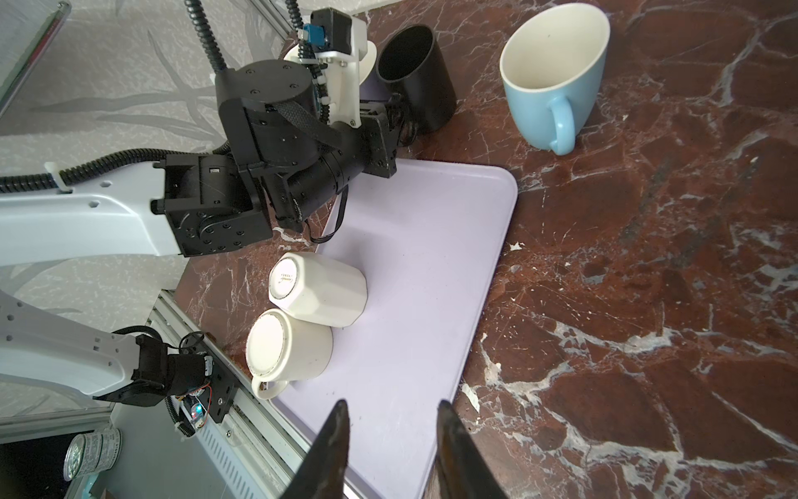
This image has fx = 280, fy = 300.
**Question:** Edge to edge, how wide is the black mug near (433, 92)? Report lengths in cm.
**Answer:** Approx. 7.3 cm.

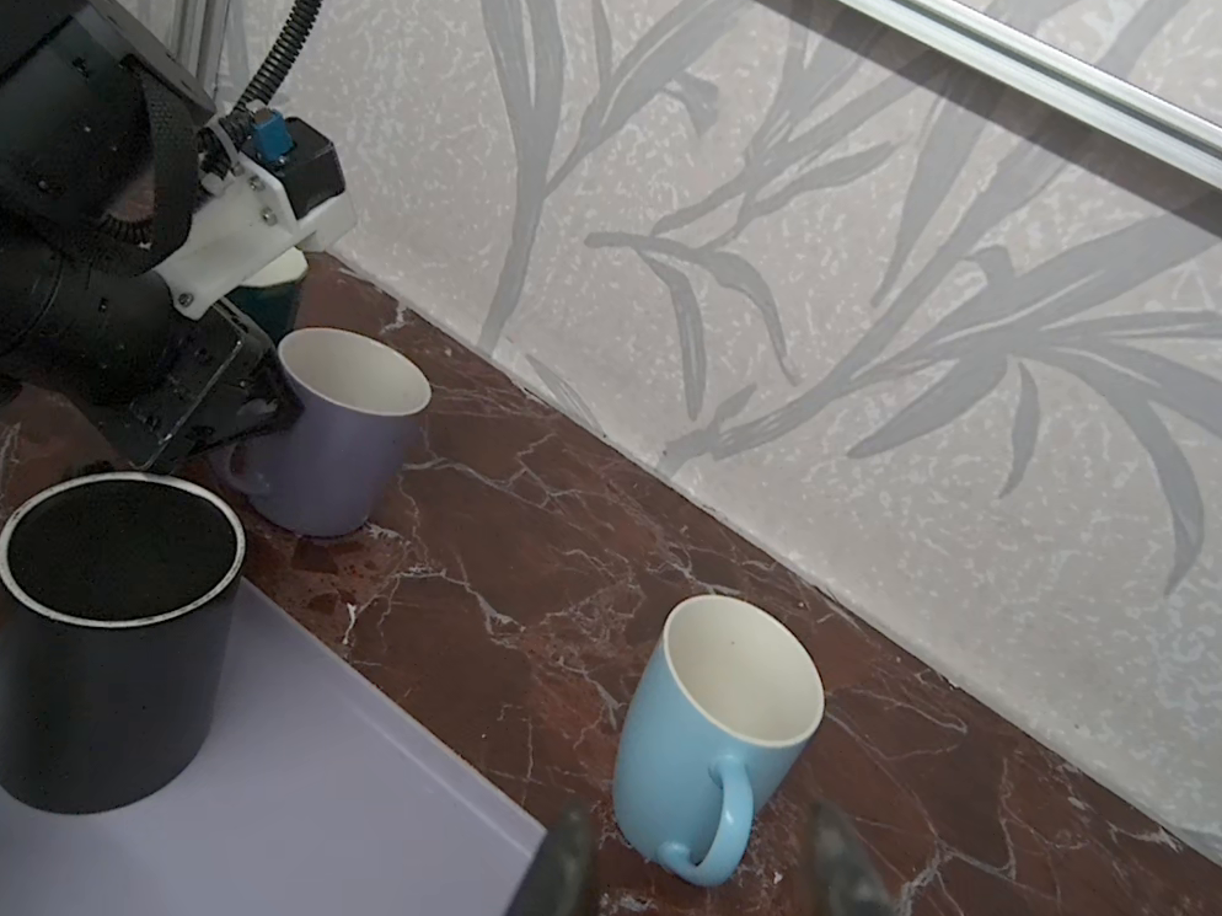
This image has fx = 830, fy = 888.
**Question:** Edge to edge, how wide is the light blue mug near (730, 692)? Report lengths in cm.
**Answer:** Approx. 7.5 cm.

